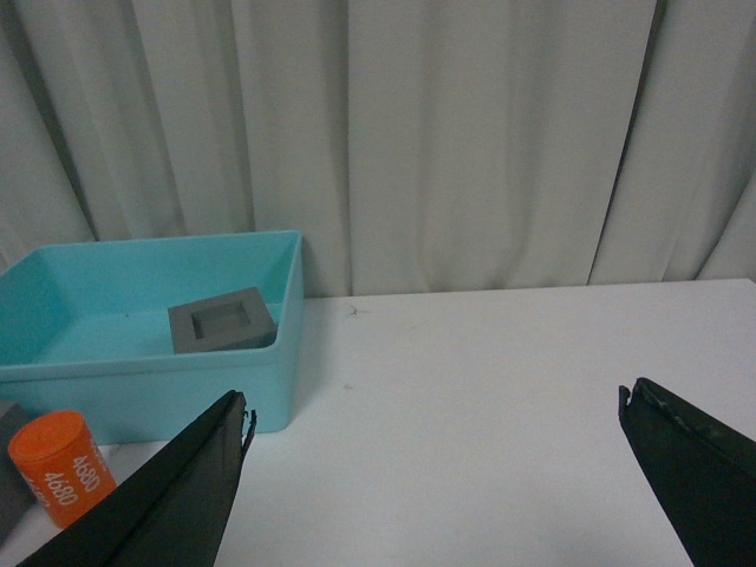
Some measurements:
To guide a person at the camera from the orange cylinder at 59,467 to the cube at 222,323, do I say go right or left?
right
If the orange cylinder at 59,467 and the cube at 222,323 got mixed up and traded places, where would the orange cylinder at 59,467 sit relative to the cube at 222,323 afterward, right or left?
right
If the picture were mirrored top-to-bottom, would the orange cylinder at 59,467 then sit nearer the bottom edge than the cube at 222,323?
no
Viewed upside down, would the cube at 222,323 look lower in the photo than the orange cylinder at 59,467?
yes
